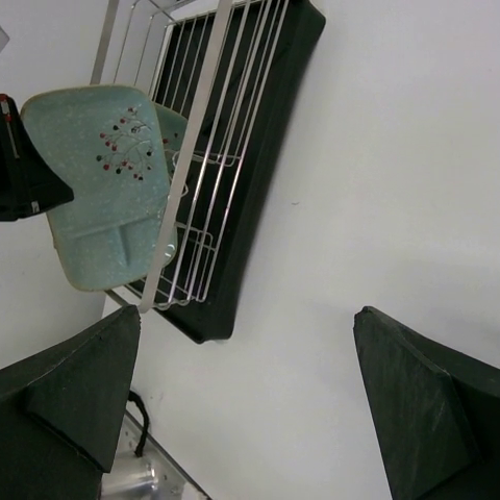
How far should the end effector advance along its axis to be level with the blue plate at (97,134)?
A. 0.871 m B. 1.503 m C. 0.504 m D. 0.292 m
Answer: D. 0.292 m
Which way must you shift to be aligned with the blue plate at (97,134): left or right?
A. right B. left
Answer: B. left
